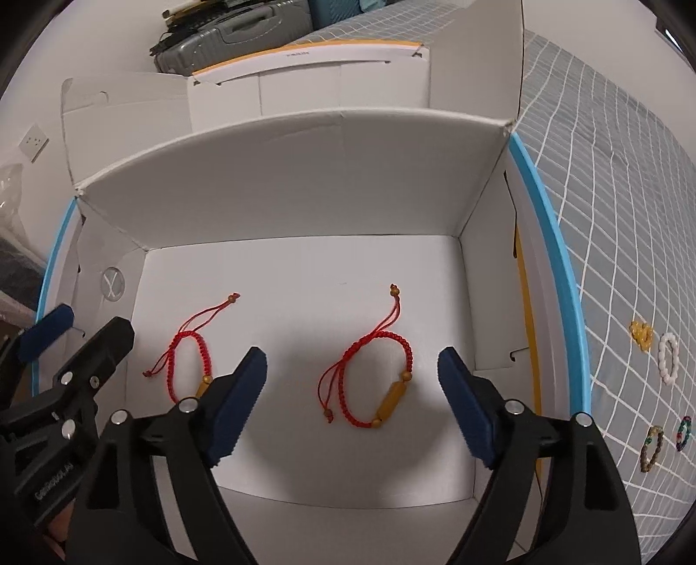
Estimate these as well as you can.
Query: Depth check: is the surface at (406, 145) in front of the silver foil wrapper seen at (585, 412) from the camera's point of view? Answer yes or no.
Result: This photo doesn't show any silver foil wrapper.
Query: Give the pixel coordinates of the white cardboard box.
Result: (305, 174)
